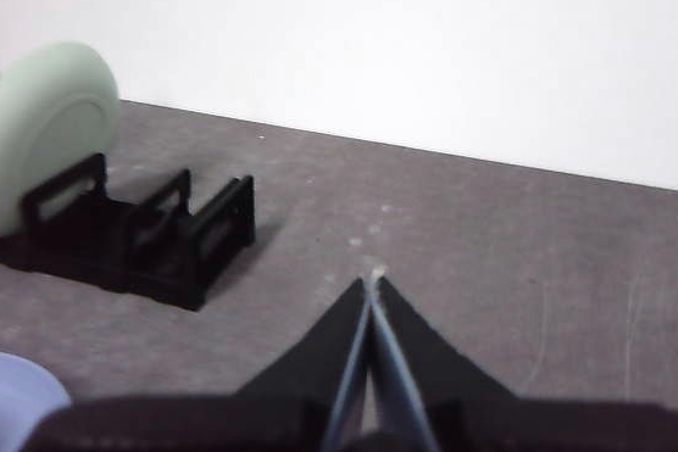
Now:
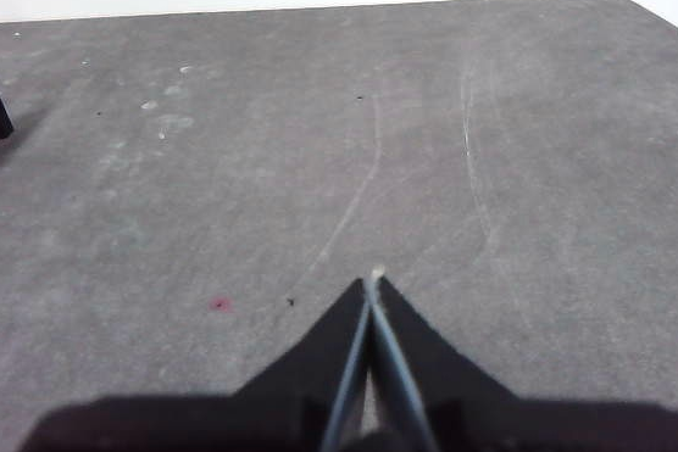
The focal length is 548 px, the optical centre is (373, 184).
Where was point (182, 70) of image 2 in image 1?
[383, 208]
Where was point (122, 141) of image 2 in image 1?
[332, 275]
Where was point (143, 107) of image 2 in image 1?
[350, 242]
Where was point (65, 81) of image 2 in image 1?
[294, 198]
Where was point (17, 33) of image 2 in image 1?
[262, 136]
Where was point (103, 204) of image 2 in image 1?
hidden
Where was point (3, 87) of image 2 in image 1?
hidden
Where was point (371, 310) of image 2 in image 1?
on the gripper
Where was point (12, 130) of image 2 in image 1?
[254, 240]
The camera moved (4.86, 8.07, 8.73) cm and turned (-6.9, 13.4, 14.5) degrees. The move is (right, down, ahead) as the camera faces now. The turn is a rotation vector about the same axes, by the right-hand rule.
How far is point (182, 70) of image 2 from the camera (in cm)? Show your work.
In image 1: (383, 208)
Lens distortion: small
Without the rotation = (383, 208) rotated by (6.9, -13.4, -14.5) degrees = (252, 155)
Shift in y = 155 - 70 = 85 px
Pixels from centre = 155 - 184 = -29 px
Depth = (focal length * move down - pixels from centre * move ahead) / shift = (548 * 8.07 - (-29) * 8.73) / 85 = (4422.36 - (-253.17)) / 85 = 4675.53 / 85 = 55.0 cm
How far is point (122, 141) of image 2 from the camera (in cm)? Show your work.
In image 1: (332, 275)
Lens distortion: small
Without the rotation = (332, 275) rotated by (6.9, -13.4, -14.5) degrees = (218, 235)
Shift in x = 218 - 122 = 96 px
Pixels from centre = 218 - 373 = -155 px
Depth = (focal length * move right - pixels from centre * move ahead) / shift = (548 * 4.86 - (-155) * 8.73) / 96 = (2663.28 - (-1353.15)) / 96 = 4016.43 / 96 = 41.8 cm
